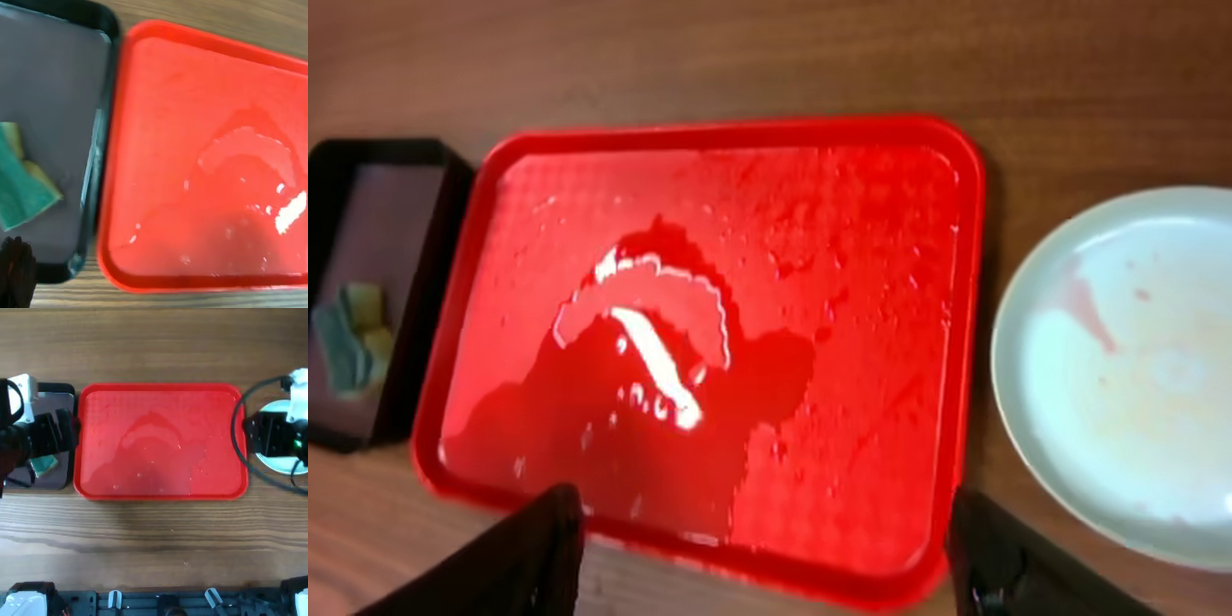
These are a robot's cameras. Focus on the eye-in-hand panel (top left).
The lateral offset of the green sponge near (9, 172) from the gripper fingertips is 15.1 centimetres to the left.
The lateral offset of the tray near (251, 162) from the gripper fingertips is 9.2 centimetres to the right.
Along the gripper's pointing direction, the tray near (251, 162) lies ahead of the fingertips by 25.7 centimetres.
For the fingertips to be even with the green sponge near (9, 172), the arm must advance 15.4 centimetres.
